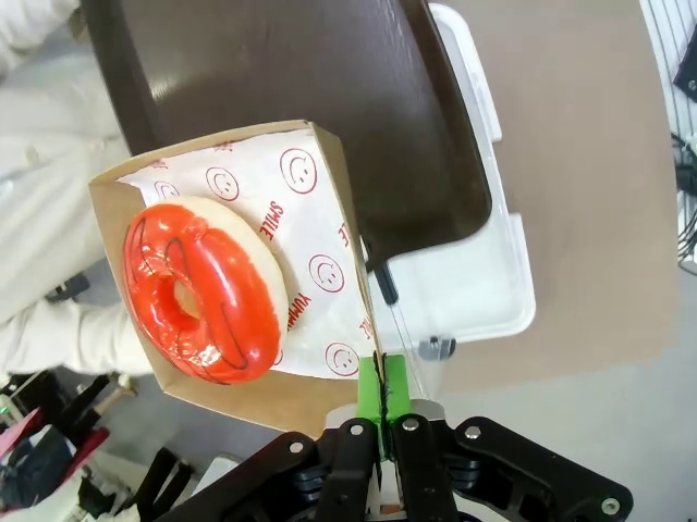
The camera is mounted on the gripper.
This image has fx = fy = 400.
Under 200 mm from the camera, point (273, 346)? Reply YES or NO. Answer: YES
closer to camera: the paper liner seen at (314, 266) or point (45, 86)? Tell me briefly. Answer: That's the paper liner seen at (314, 266).
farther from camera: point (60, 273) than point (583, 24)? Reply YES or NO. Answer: YES
